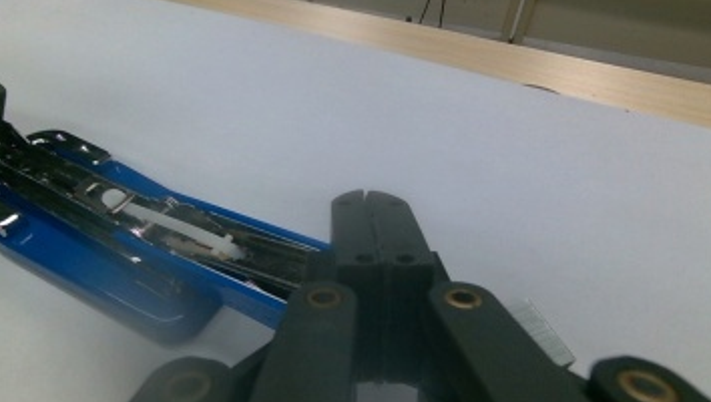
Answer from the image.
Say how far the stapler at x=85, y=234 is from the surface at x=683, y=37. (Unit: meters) about 1.429 m
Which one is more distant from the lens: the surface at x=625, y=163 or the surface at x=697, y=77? the surface at x=697, y=77
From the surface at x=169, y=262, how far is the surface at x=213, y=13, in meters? about 0.267 m
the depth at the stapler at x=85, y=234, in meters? about 0.152 m
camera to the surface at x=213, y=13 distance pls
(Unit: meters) about 0.333 m
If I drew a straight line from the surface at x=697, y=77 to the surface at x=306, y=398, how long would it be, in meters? about 1.503 m
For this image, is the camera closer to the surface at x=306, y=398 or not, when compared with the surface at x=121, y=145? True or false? true
